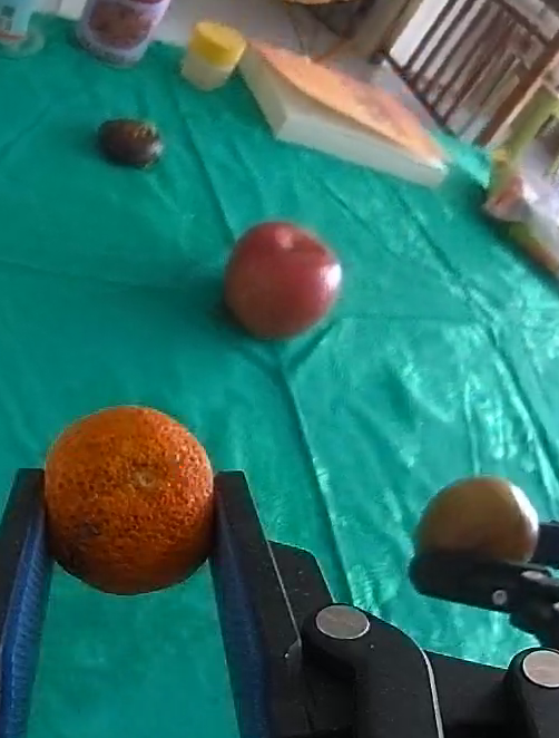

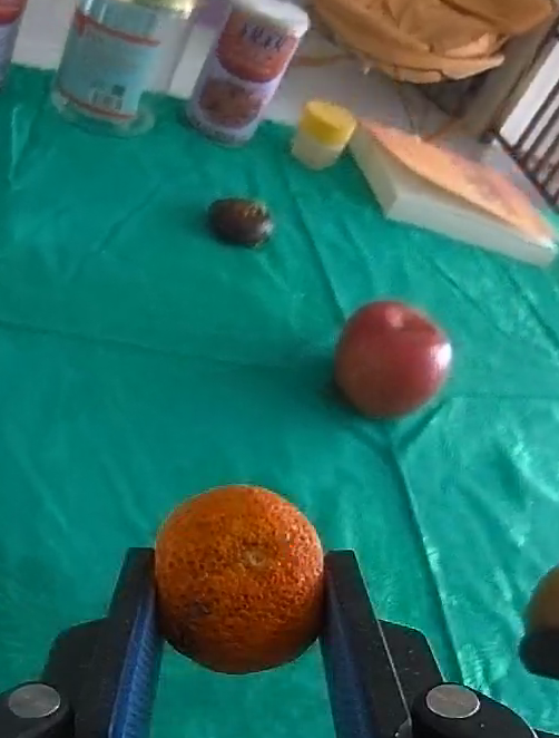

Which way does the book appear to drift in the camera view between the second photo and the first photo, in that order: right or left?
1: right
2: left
2: left
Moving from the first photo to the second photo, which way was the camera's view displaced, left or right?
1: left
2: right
1: left
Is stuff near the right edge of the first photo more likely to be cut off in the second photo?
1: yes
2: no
1: yes
